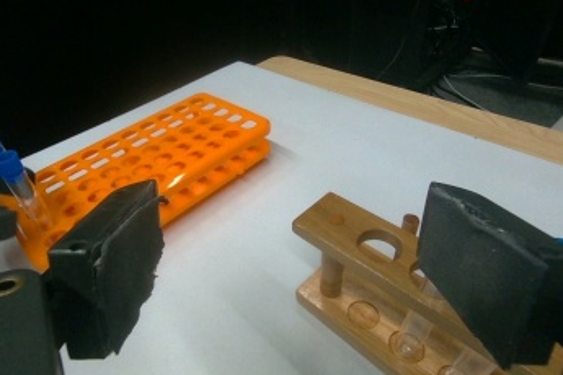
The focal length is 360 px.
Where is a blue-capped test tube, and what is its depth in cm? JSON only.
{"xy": [5, 162], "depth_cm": 23.9}
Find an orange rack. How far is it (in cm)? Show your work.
Pixel: (190, 147)
Endpoints: (18, 238), (263, 119)
Apparent span = sqrt((263 - 18)^2 + (238 - 119)^2) = 272 px
Physical span ≈ 23.9 cm
Depth = focal length * physical span / apparent span = 360 * 23.9 / 272 = 31.6 cm
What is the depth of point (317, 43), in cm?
156.8
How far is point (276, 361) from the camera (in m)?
0.227
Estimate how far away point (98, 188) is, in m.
0.311
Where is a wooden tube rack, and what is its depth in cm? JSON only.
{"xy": [361, 294], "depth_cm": 23.9}
